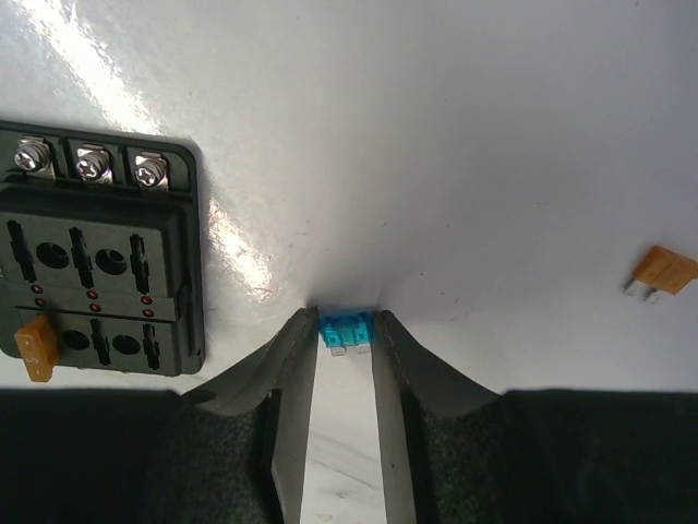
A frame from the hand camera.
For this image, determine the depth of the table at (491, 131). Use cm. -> Around 11.7 cm
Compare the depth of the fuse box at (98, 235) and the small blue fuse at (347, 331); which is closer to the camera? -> The fuse box
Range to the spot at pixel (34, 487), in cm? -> Around 2.9 cm
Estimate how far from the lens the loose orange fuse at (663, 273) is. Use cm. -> Around 13.9 cm
